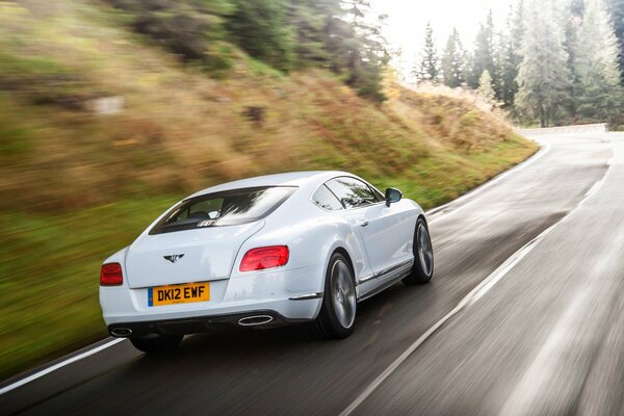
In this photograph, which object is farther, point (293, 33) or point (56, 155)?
point (293, 33)

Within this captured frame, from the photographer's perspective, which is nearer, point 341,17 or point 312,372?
point 312,372

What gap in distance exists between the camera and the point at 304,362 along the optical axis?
5.11 m

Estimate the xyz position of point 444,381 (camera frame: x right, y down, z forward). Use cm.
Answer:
(84, 110, 441)

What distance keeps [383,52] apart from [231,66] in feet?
36.8

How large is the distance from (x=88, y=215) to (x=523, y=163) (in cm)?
2085

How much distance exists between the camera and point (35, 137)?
34.0 feet

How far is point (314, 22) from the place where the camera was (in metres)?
23.2

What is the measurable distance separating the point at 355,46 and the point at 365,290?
20564mm

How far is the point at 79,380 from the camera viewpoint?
5.27 m

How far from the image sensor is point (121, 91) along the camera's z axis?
42.4 ft

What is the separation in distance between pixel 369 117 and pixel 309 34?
3432 millimetres

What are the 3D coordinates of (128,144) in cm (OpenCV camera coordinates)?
(-324, -113, 1227)

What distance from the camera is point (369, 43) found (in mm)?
27109

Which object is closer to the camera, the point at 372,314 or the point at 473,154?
the point at 372,314

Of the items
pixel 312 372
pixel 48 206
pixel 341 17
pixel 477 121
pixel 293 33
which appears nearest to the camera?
pixel 312 372

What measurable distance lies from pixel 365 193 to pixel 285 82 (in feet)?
45.0

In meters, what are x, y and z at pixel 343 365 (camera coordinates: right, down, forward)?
(0.23, 1.12, 4.93)

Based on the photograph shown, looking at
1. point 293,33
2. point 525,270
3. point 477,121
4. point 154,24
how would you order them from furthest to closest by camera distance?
point 477,121, point 293,33, point 154,24, point 525,270

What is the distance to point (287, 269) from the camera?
5.20m

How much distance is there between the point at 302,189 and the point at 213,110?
10.00 m

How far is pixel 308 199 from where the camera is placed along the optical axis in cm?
605

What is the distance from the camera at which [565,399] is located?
3.92m
